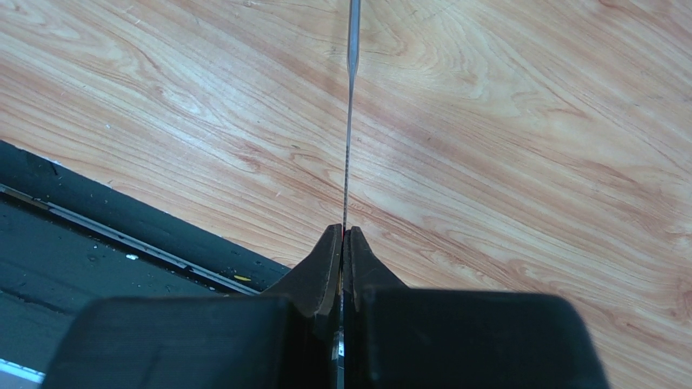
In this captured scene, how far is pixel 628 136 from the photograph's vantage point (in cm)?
23.6

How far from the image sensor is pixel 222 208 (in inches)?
9.38

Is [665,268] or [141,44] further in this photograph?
[665,268]

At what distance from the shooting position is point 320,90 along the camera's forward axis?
0.221m

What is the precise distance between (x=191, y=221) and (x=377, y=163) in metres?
0.133

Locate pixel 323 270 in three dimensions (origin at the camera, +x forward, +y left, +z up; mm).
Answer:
(94, 5, -21)

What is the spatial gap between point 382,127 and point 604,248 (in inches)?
7.52

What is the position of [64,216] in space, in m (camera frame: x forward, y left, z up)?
(0.246, 0.198, -0.017)

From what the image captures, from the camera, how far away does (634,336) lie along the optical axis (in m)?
0.278

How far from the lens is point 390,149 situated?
0.762 feet

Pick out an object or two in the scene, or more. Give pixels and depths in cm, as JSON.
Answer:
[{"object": "knife", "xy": [349, 121], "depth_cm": 22.7}]

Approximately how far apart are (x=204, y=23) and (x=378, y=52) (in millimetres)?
107

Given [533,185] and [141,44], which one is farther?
[533,185]

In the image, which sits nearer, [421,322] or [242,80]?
[421,322]

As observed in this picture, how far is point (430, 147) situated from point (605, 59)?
12.4 centimetres

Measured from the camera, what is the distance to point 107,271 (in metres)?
0.245

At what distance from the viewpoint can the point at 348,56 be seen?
21.4 cm

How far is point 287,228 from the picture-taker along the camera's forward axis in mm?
244
